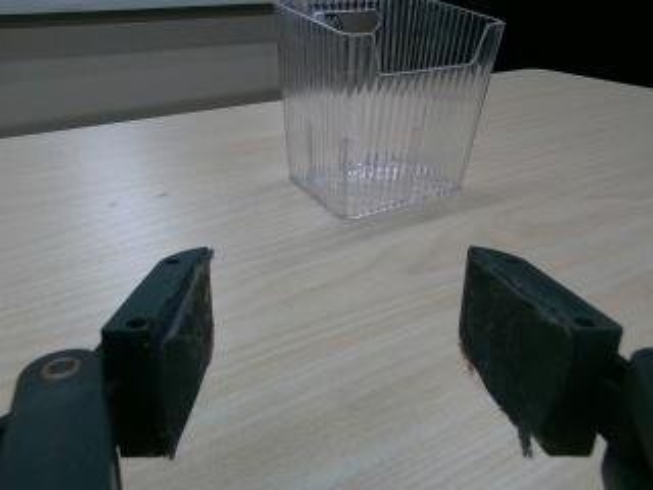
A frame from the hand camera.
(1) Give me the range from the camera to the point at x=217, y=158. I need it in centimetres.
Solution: Around 36.3 centimetres.
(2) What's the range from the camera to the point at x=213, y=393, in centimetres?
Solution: Its depth is about 16.0 centimetres.
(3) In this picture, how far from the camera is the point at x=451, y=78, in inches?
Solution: The depth is 9.9 inches.
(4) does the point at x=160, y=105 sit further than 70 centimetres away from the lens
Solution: Yes
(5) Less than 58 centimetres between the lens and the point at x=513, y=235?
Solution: Yes
